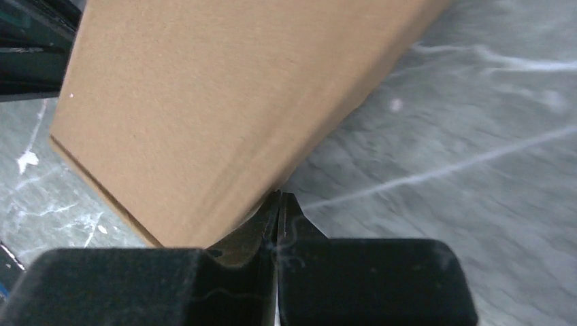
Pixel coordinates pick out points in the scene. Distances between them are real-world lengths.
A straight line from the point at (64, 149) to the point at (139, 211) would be 5.0 cm long.
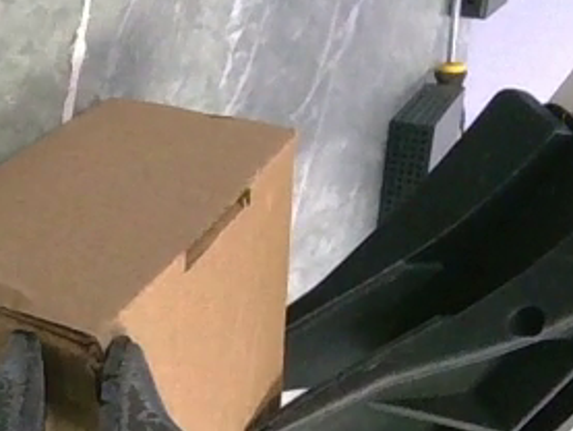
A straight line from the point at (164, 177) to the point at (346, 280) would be 8.8 cm long.
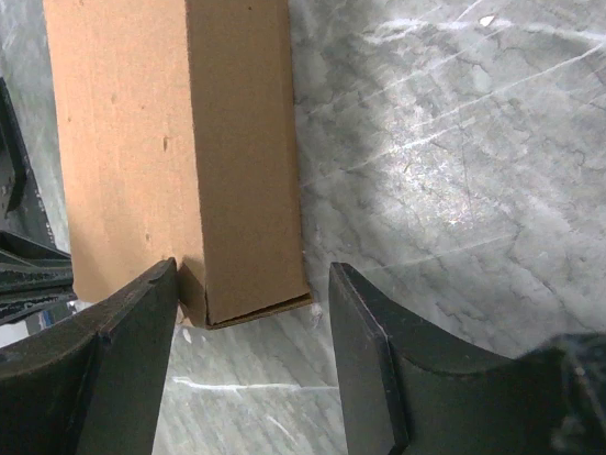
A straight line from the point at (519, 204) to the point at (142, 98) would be 11.6 cm long.
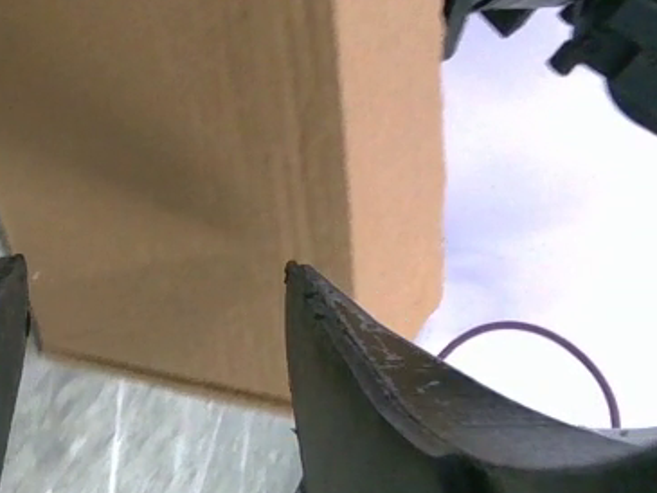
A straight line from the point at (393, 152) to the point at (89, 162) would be 6.6 cm long.
